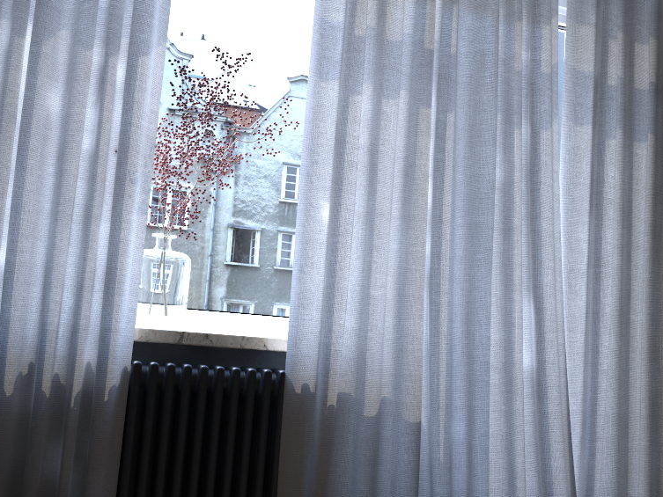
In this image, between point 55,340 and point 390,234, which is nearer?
point 55,340

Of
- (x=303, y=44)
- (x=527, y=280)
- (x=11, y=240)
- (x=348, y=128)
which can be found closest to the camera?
(x=11, y=240)

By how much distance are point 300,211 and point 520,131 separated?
0.76 metres

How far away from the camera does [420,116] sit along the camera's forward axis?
2403 millimetres

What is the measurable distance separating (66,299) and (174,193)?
0.47m

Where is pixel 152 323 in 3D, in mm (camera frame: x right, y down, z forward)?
(-524, 219, 2289)

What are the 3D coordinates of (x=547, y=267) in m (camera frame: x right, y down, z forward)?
(0.68, 0.06, 2.46)

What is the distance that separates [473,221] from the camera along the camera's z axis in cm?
243

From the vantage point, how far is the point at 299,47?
2.77 meters

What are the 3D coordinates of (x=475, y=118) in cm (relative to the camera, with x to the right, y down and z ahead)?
(46, -41, 248)

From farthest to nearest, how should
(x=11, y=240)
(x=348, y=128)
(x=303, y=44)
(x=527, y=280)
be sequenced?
(x=303, y=44)
(x=527, y=280)
(x=348, y=128)
(x=11, y=240)

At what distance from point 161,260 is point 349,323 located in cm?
59

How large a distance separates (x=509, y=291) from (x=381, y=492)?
2.35ft

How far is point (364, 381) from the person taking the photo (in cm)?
227

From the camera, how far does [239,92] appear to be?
106 inches

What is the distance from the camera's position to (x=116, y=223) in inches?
82.7

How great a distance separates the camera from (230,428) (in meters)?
2.20

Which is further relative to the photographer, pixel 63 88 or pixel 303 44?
pixel 303 44

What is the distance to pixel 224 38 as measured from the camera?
2688mm

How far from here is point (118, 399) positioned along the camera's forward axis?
2098 millimetres

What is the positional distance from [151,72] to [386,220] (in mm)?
804

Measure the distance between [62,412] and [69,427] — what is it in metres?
0.06

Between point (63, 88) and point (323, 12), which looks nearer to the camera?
point (63, 88)
